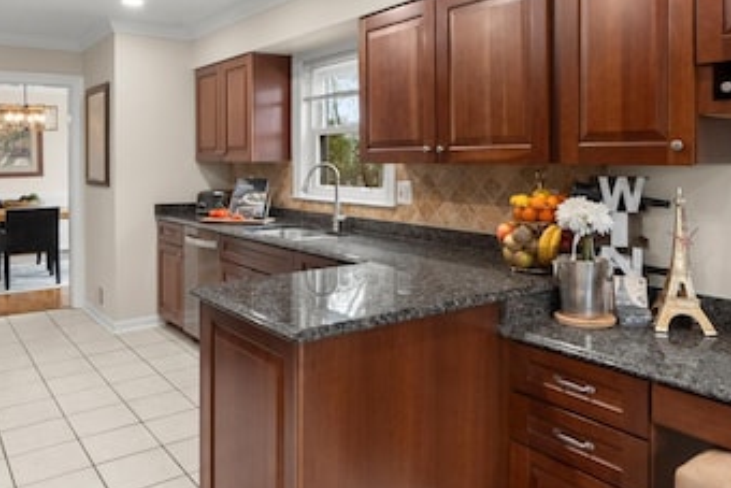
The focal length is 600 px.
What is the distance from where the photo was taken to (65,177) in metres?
8.74

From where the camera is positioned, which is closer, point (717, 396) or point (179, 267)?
point (717, 396)

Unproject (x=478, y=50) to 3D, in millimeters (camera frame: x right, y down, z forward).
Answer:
(491, -856, 2547)

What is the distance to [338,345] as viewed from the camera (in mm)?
1765

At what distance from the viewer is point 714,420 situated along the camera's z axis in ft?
5.72

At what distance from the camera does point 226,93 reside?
181 inches

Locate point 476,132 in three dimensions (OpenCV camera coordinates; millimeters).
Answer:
(484, -504, 2615)

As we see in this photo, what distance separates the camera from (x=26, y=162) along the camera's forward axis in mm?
8286

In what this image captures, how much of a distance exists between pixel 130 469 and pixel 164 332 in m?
2.21

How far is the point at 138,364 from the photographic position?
4.22 meters

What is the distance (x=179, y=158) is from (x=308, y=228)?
1.65 m

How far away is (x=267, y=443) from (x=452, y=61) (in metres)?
1.79

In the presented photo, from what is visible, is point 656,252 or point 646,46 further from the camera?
point 656,252

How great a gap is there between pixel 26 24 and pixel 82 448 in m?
3.63

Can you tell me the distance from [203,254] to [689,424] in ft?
10.9

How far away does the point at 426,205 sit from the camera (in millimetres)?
3515

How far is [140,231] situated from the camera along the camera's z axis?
16.3ft

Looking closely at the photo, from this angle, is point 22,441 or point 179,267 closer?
point 22,441

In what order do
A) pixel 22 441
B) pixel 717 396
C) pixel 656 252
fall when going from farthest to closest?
pixel 22 441 > pixel 656 252 > pixel 717 396

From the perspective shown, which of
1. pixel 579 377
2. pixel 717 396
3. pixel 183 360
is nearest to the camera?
pixel 717 396

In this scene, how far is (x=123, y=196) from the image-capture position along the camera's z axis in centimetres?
482

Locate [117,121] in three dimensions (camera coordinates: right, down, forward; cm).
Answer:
(-205, -101, 470)

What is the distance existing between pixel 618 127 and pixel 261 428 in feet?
5.22
